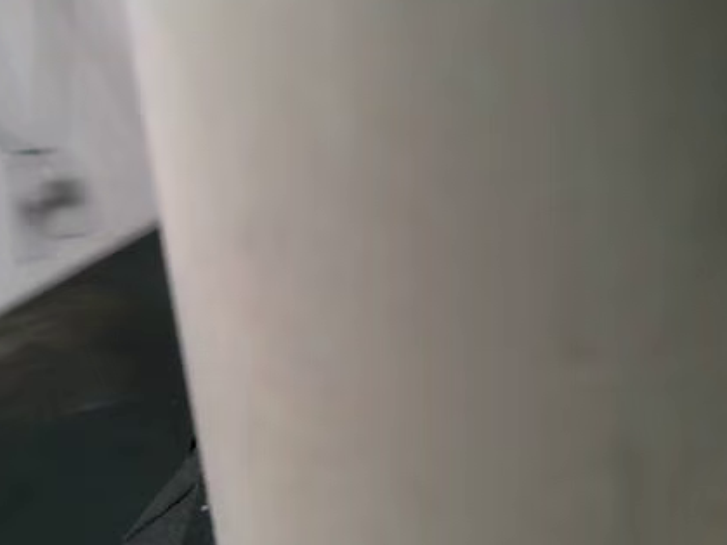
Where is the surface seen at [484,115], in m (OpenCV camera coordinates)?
(0.007, -0.009, 0.040)

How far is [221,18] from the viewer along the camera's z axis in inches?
1.69

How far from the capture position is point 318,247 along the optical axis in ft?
0.15

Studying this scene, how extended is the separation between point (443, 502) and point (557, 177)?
0.98 inches

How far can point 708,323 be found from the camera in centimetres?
4.3

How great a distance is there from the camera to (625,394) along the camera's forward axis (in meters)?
0.04

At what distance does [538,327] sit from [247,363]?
22 mm

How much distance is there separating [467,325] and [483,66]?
0.02m

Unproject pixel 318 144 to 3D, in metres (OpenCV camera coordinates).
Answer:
(-0.003, -0.008, 0.043)

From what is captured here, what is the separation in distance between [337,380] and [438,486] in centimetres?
1.1

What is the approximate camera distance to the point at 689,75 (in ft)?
0.12

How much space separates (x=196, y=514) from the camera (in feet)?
0.23

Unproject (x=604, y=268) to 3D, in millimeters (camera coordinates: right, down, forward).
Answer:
(14, 0, 42)

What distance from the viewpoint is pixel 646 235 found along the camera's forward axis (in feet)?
0.14

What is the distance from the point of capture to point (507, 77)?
0.04 m

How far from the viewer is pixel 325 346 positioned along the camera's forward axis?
0.158ft
